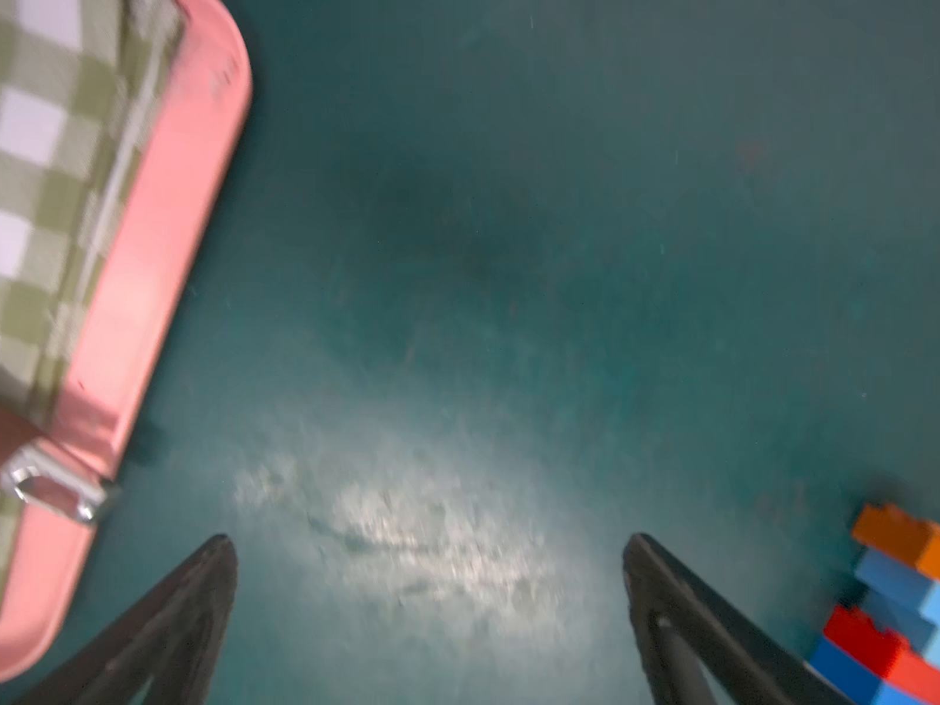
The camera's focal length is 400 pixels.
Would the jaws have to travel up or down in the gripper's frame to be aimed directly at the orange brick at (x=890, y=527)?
down
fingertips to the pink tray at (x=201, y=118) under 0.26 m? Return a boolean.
true
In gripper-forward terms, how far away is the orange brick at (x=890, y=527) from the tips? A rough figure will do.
9 cm
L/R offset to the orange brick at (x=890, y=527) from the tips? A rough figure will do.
right: 26 cm
